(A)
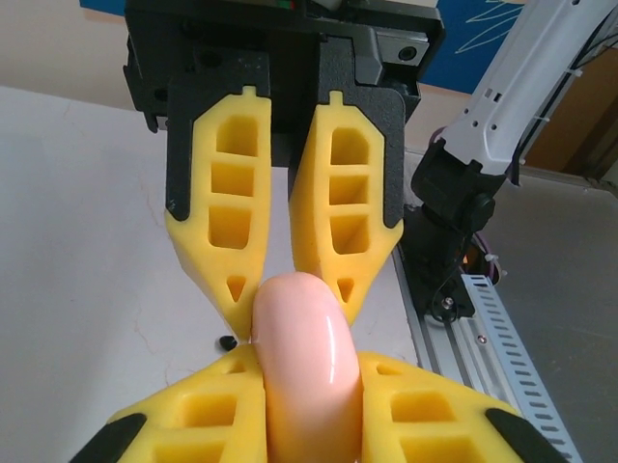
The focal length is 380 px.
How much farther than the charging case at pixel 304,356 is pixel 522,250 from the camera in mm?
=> about 493 millimeters
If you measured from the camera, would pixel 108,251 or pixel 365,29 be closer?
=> pixel 365,29
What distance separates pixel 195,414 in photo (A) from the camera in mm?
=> about 69 millimeters
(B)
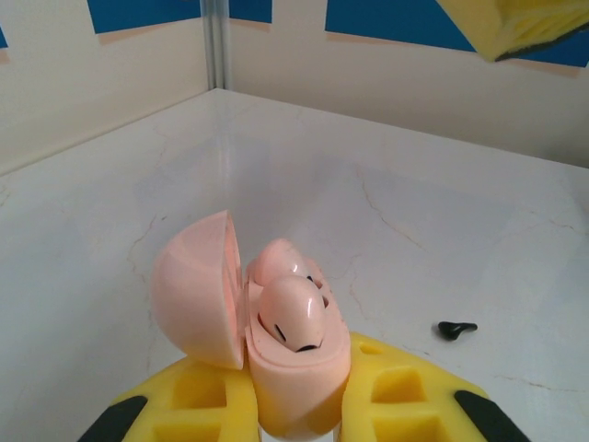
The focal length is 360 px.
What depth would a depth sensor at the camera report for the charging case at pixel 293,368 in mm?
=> about 63 millimeters
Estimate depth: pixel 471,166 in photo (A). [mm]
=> about 378 millimeters
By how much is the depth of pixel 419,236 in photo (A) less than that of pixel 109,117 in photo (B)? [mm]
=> 125 millimeters
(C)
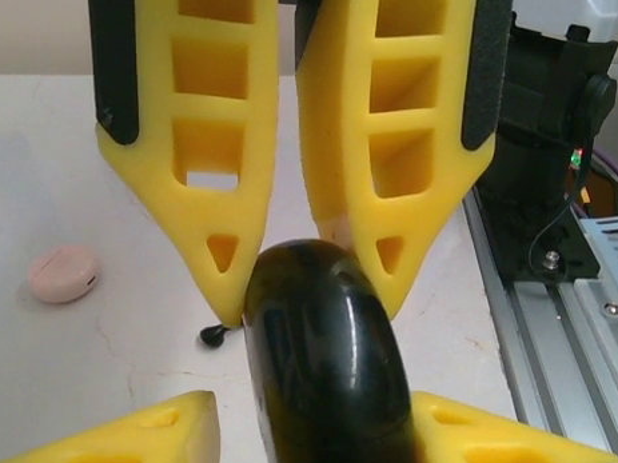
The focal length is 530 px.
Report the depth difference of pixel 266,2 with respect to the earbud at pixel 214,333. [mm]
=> about -262 millimeters
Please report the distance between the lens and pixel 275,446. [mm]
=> about 73 millimeters
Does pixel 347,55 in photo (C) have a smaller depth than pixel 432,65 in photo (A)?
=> yes
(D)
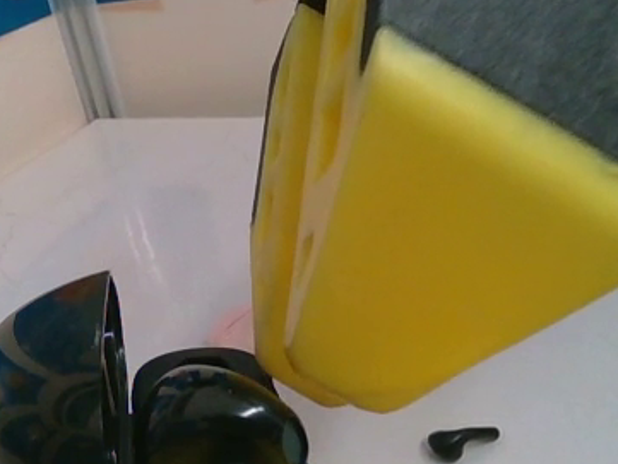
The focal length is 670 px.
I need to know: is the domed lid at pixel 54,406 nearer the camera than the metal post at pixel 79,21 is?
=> yes
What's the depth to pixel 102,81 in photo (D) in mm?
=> about 850 millimeters
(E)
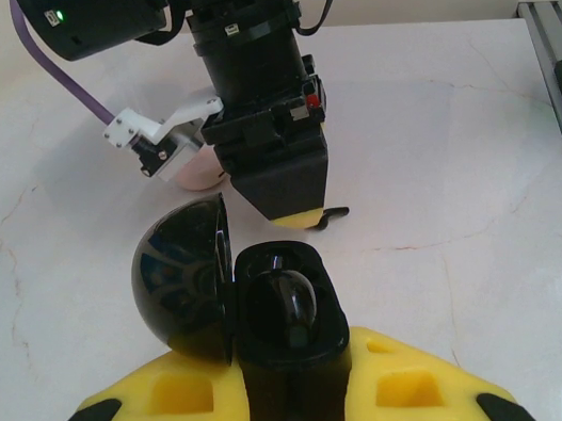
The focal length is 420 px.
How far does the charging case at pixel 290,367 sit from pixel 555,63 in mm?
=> about 509 millimeters
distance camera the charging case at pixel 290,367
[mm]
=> about 68 millimeters
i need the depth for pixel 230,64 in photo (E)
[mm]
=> about 232 millimeters
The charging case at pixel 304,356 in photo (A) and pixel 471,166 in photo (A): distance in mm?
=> about 358 millimeters
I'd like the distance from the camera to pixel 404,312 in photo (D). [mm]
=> about 71 millimeters
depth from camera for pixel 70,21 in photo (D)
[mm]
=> about 814 millimeters
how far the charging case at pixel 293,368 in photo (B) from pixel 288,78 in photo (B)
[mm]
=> about 745 millimeters
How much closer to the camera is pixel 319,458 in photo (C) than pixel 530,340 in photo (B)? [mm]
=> 216 millimeters
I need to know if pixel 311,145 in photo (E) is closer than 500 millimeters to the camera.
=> yes
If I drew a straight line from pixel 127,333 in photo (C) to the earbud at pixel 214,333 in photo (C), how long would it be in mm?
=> about 62 millimeters
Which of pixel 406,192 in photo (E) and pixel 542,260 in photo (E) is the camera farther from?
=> pixel 406,192 in photo (E)
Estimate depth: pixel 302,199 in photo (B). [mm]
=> about 431 millimeters
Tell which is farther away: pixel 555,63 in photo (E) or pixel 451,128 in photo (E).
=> pixel 555,63 in photo (E)
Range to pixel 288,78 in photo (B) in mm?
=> about 739 millimeters
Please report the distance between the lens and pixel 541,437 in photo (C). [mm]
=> about 71 millimeters
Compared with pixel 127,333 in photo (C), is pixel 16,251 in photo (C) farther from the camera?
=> yes
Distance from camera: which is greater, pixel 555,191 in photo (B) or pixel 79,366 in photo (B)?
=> pixel 555,191 in photo (B)
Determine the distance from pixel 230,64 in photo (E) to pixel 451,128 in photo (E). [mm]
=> about 238 millimeters
